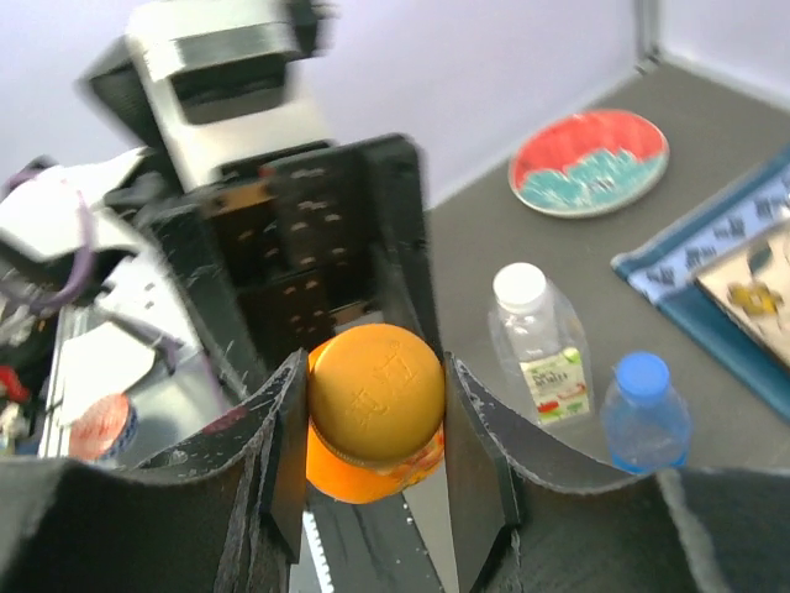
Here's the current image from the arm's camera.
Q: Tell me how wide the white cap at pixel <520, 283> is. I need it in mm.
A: 42
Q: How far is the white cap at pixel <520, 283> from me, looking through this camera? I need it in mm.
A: 390
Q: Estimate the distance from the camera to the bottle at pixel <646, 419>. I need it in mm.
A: 340
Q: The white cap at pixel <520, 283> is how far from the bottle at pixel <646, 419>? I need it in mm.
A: 134
